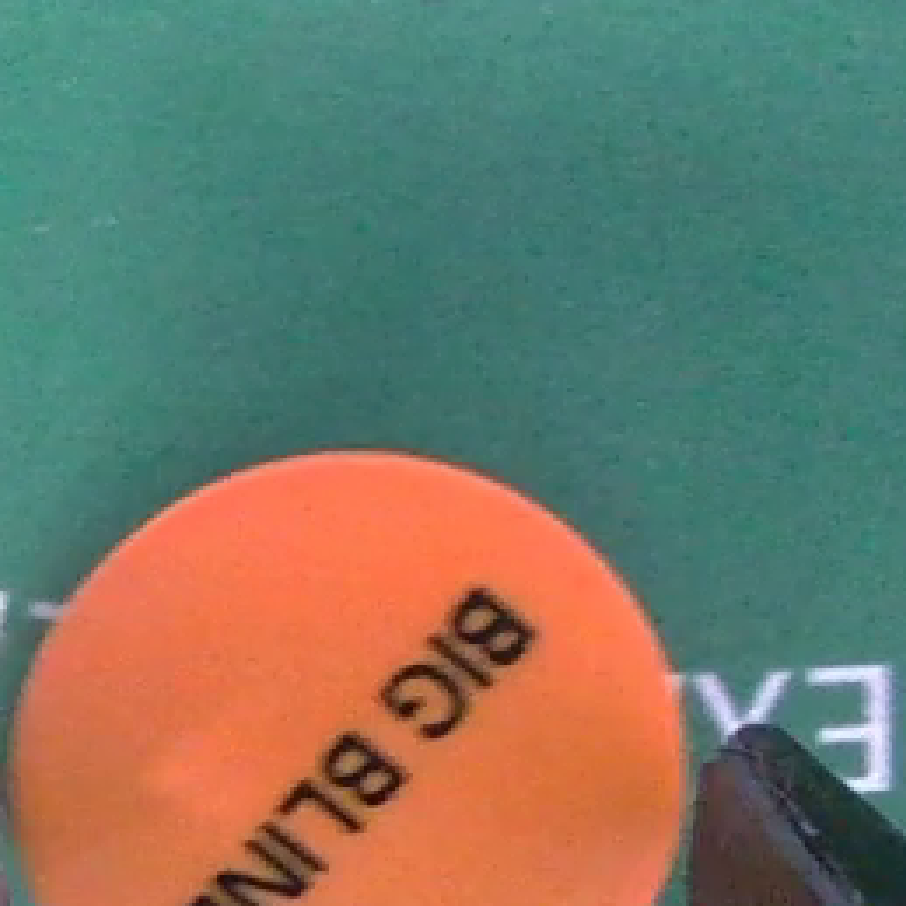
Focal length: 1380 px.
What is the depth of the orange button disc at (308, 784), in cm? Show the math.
Actual size ≈ 4.9 cm
Opposite edges: (22, 856), (673, 693)
Size in pixels = sqrt((673 - 22)^2 + (856 - 693)^2) = 671 px
Depth = focal length * actual size / size in pixels = 1380 * 4.9 / 671 = 10.1 cm
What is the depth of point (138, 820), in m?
0.10
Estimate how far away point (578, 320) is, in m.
0.10
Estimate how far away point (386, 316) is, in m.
0.10
